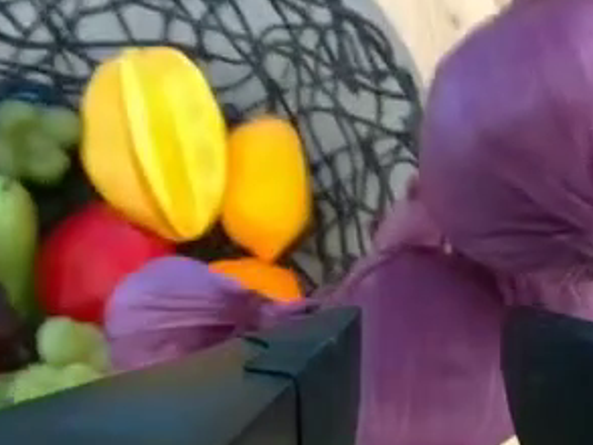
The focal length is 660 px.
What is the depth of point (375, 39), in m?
0.309
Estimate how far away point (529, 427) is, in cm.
9.9
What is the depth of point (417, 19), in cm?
42.7
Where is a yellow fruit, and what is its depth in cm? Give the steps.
Pixel: (270, 189)
Edges: (266, 118), (266, 259)
Span in pixels = 259 - 118 = 141 px
Actual span ≈ 7.6 cm
Distance from the camera = focal length · actual span / span in pixels = 660 · 7.6 / 141 = 35.6 cm
